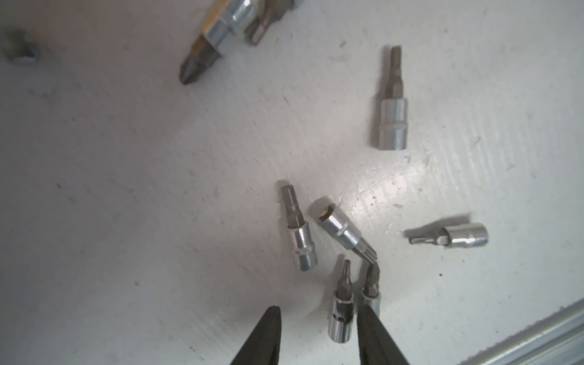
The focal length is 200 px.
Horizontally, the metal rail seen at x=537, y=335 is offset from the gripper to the right.
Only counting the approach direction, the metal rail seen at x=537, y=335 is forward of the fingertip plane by 1 centimeter.
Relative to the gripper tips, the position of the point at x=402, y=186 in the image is higher.
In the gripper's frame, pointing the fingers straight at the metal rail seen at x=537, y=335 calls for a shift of 14.3 cm right and 4.2 cm down.
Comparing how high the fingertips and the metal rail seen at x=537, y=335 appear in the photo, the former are higher.
